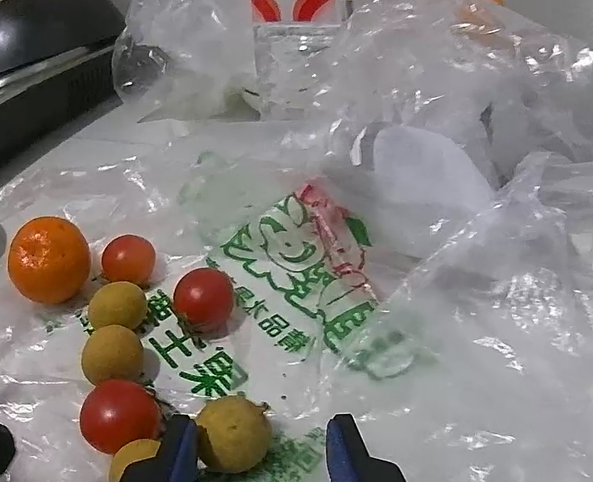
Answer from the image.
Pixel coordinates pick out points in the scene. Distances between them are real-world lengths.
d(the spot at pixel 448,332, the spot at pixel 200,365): 10cm
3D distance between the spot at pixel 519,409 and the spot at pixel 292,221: 14cm
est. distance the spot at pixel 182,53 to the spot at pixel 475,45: 25cm
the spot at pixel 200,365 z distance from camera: 16cm
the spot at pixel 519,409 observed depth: 13cm
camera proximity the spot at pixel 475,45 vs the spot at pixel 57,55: The spot at pixel 475,45
